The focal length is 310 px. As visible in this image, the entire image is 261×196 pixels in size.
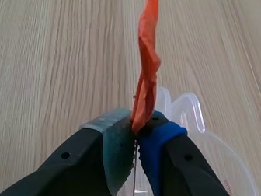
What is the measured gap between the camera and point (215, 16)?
0.443 metres

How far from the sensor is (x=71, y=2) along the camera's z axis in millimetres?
370

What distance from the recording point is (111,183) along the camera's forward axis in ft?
0.362

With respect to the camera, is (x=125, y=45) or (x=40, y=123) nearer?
(x=40, y=123)

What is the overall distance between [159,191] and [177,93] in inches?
9.30

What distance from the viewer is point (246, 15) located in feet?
1.543

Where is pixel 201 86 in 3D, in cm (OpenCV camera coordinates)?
(8.3, -1.3, 34.9)

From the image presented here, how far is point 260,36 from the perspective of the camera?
448mm

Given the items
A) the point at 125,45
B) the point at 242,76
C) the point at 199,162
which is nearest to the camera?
the point at 199,162

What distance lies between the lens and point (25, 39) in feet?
1.048

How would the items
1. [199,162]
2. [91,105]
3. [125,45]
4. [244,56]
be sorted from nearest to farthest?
[199,162] → [91,105] → [125,45] → [244,56]

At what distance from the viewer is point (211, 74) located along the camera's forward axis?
1.203ft

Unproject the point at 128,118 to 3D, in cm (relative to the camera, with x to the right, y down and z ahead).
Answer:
(-0.1, 0.8, 11.9)

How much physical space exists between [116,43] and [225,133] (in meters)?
0.158

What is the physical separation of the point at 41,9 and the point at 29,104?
125mm

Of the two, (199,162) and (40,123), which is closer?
(199,162)

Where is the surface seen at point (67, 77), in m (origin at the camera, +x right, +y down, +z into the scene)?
(-0.061, -0.019, 0.305)

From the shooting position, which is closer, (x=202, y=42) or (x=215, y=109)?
(x=215, y=109)

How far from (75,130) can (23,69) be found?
7.8 cm

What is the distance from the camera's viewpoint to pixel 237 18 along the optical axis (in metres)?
0.454

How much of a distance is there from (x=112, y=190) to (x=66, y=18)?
10.86 inches

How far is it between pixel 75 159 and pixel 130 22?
313 mm

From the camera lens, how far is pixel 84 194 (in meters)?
0.092
